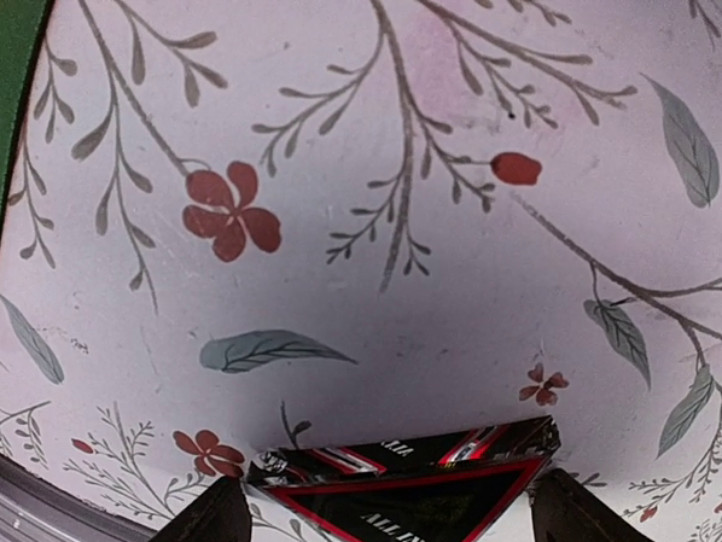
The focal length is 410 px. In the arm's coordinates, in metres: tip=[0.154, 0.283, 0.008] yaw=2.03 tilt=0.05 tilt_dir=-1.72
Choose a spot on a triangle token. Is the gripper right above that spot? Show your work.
Triangle token: pixel (408, 495)
Spot straight below the gripper: (391, 497)
Error right in the picture ≈ 0.004 m
Error up in the picture ≈ 0.011 m
Picture right, in the arm's axes = (cos(yaw), sin(yaw)) = (cos(2.03), sin(2.03)) = (-0.443, 0.896)
Picture up, in the arm's axes = (-sin(yaw), cos(yaw)) = (-0.896, -0.443)
Move = error right × picture right + error up × picture up = 0.004 × (-0.443, 0.896) + 0.011 × (-0.896, -0.443) = (-0.012, -0.001) m
Target = tip + move = (0.154, 0.283) + (-0.012, -0.001) = (0.142, 0.282) m
Length of the move = √((-0.012)² + (-0.001)²) = 0.012 m
Lined up (within 0.02 m)? 0.012 < 0.02, so yes
